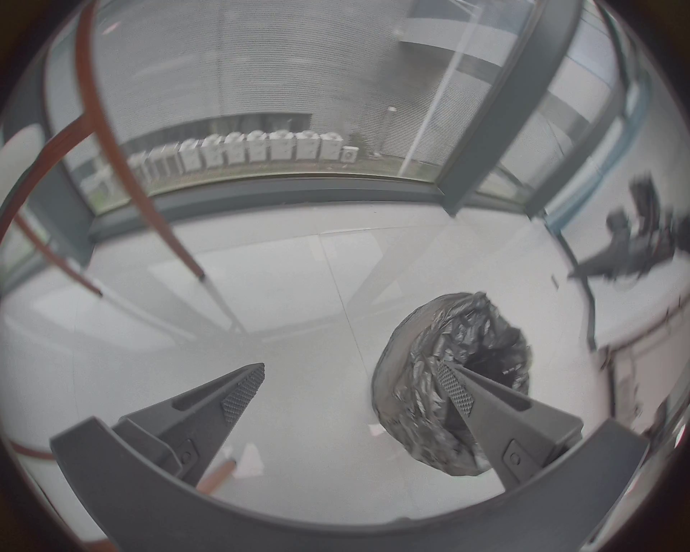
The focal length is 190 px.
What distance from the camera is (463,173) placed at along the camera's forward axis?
0.660 m

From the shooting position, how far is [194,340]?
0.318 m

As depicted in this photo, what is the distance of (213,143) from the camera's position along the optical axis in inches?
14.74

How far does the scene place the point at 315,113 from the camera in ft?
1.355

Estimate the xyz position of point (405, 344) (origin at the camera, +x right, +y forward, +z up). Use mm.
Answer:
(75, 216, -85)

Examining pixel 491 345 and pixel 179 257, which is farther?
pixel 179 257

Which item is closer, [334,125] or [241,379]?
[241,379]

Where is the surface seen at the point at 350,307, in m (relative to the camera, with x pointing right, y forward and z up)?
(0.015, 0.448, -0.077)

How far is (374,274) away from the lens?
0.513m

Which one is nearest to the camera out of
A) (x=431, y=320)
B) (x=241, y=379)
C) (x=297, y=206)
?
(x=241, y=379)

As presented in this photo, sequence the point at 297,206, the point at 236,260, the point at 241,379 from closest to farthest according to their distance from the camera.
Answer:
the point at 241,379
the point at 236,260
the point at 297,206

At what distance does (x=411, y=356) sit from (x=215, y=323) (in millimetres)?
387

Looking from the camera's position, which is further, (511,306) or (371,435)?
(511,306)

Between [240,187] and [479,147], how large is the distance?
89.1cm

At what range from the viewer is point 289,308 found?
40.9 cm

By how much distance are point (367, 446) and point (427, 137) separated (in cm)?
96.0

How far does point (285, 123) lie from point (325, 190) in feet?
0.781

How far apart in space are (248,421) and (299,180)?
0.656 metres

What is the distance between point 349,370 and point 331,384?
0.047 meters

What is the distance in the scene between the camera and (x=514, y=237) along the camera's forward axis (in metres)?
0.957

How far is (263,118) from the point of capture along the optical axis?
0.377 metres

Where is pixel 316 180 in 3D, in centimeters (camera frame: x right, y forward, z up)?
(-9.5, 57.8, 31.9)

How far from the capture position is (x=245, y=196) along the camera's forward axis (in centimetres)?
48.0
